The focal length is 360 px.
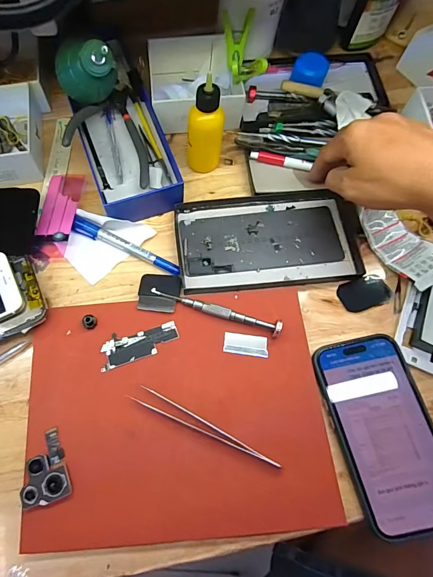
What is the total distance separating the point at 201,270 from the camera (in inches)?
14.17

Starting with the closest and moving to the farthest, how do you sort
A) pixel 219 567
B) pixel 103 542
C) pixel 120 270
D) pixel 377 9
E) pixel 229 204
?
1. pixel 103 542
2. pixel 120 270
3. pixel 229 204
4. pixel 377 9
5. pixel 219 567

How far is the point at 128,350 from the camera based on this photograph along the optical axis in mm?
317

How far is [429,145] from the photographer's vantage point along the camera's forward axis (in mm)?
285

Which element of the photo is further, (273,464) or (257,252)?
(257,252)

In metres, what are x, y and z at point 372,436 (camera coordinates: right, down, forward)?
(0.123, 0.121, 0.310)

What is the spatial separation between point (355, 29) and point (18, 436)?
577 mm

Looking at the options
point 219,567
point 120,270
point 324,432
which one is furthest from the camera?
point 219,567

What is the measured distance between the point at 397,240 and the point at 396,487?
0.227 meters

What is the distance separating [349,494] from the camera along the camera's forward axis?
0.299 metres

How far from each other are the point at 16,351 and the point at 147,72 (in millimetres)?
326

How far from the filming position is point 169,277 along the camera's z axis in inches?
13.93

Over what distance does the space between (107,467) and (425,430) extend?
0.842 ft

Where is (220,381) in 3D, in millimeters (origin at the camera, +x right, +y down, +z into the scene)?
(0, 81, 317)

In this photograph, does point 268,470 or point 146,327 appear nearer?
point 268,470

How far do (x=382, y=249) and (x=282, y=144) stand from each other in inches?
6.03

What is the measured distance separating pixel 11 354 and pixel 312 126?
1.305ft

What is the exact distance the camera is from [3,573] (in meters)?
0.244

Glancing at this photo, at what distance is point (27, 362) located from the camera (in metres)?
0.308

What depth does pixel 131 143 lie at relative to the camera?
0.405 metres

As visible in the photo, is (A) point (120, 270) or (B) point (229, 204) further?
(B) point (229, 204)

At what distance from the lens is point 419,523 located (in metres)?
0.288

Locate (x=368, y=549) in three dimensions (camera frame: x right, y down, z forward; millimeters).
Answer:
(181, 322, 468)
